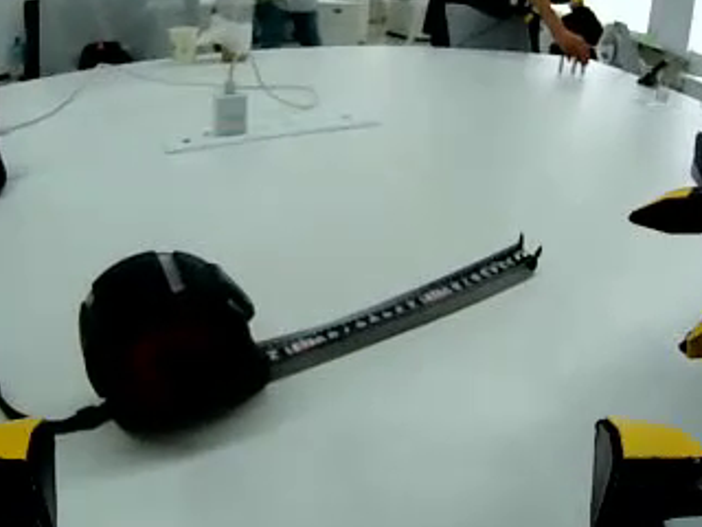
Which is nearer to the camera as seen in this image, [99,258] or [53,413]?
[53,413]

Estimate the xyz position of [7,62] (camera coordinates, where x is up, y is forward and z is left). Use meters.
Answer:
(2.207, 3.908, 3.995)

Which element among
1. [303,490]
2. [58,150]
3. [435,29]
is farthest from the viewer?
[435,29]

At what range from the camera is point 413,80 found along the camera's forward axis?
0.94 m

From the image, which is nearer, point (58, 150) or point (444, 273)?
point (444, 273)

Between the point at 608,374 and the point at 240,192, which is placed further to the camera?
the point at 240,192

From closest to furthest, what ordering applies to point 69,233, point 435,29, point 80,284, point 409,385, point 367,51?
point 409,385
point 80,284
point 69,233
point 367,51
point 435,29

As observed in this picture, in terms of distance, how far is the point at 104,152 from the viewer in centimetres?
51.6

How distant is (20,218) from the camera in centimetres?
37.8

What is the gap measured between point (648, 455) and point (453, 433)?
0.17 metres

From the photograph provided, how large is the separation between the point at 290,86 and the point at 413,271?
57.6cm

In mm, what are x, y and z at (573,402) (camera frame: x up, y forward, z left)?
(-91, 261, -140)

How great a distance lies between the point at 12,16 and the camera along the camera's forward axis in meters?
3.67

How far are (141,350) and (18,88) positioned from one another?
0.99 meters

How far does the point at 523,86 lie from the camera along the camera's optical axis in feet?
3.36

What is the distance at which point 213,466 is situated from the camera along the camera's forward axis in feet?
0.71

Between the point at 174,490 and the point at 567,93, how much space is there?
3.933 feet

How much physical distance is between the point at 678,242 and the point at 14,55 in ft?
19.62

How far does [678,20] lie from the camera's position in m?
3.79

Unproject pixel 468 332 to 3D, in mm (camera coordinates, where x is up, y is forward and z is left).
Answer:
(-49, 313, -81)

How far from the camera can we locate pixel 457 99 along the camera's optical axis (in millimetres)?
829

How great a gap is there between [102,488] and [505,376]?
0.24m

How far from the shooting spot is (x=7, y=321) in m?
0.27
